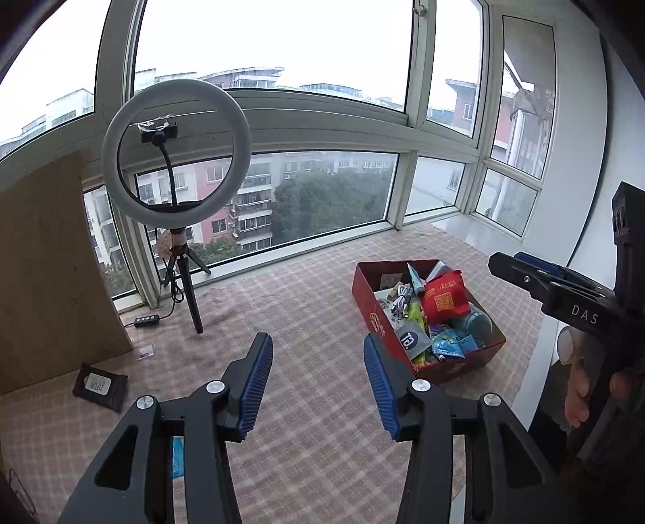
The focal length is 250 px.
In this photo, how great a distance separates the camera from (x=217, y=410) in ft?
0.243

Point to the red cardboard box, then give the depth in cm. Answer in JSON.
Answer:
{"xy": [427, 319], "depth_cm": 46.1}

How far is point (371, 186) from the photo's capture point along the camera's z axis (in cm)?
83.4

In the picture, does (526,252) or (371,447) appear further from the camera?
(526,252)

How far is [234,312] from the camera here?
1.736 ft

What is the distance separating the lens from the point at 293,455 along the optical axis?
29.6 cm

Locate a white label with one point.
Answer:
[100, 387]

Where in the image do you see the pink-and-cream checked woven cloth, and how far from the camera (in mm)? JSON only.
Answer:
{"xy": [306, 306], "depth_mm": 568}

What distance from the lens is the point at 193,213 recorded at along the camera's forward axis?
0.377 meters

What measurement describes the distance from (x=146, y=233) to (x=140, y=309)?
190 millimetres

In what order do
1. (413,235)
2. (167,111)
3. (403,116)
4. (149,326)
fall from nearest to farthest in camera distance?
(167,111) → (149,326) → (403,116) → (413,235)

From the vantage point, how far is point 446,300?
44.8cm

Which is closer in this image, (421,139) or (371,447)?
(371,447)

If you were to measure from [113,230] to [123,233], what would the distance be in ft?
0.174

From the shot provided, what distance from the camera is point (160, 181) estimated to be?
0.430 m

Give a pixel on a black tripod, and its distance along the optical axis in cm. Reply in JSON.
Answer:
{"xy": [180, 251], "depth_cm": 42.1}

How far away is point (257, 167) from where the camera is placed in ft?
1.849

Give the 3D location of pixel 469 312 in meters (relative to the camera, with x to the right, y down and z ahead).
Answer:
(0.299, 0.076, 0.423)

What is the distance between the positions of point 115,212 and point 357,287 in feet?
1.849

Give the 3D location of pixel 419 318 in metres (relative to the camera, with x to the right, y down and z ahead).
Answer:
(0.197, 0.087, 0.450)

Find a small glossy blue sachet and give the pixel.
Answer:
[177,458]

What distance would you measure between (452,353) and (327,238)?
0.556m
